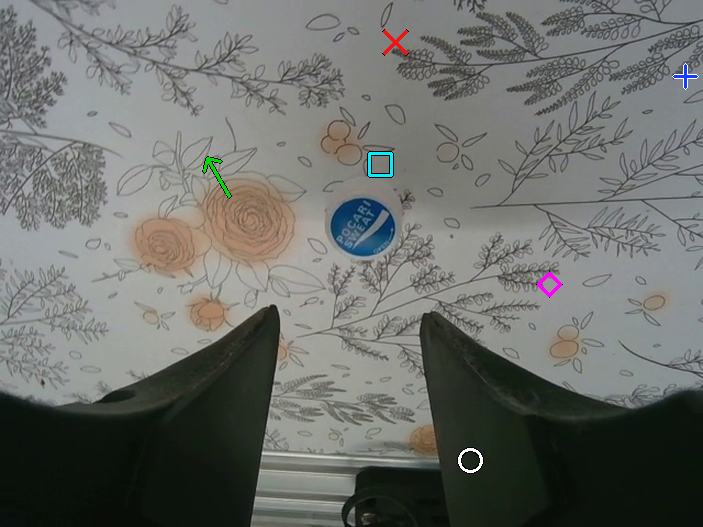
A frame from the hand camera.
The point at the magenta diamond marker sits 187 millimeters from the camera.
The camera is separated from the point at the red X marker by 144 millimeters.
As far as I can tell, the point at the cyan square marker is 166 millimeters from the camera.
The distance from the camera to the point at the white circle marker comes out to 85 millimeters.
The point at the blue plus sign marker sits 144 millimeters from the camera.
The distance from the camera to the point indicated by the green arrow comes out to 169 millimeters.
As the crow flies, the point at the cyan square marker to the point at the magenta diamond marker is 91 millimeters.
